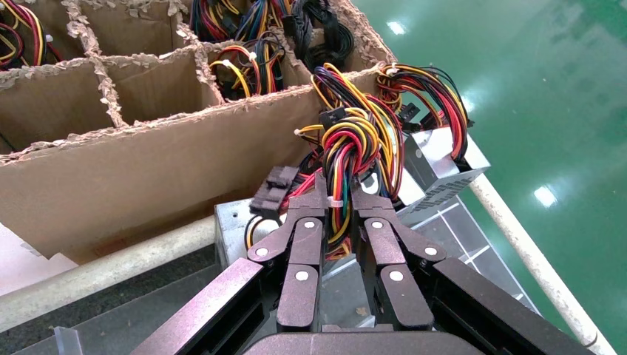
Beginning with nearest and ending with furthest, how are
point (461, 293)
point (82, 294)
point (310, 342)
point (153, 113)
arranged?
point (310, 342)
point (461, 293)
point (82, 294)
point (153, 113)

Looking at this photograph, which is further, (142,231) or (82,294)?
(142,231)

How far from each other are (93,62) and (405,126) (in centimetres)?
30.7

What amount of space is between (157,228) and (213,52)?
0.201 metres

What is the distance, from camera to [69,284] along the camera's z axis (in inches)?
10.67

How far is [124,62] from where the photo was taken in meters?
0.283

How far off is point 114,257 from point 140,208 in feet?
0.166

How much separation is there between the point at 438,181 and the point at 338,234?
22.1 centimetres

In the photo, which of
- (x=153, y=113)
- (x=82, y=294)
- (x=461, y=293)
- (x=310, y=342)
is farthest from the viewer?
(x=153, y=113)

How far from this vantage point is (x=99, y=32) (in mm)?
327

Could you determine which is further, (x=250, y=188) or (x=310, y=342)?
(x=250, y=188)

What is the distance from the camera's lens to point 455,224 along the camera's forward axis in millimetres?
445

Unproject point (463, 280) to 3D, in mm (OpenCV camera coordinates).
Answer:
(40, 27, 87)

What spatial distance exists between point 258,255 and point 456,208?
16.02 inches

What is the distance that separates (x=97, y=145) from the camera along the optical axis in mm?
227

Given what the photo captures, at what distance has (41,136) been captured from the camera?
0.981 ft

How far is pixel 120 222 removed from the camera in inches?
12.57

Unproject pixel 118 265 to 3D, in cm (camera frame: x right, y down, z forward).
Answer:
(-17.7, 7.6, 28.8)

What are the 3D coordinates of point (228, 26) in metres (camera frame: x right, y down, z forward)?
(-0.099, -0.175, 0.364)

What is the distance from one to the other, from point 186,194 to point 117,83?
123 millimetres

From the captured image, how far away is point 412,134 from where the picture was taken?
0.351m

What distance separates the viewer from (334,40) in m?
0.387

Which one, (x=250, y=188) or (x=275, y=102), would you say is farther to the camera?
(x=250, y=188)
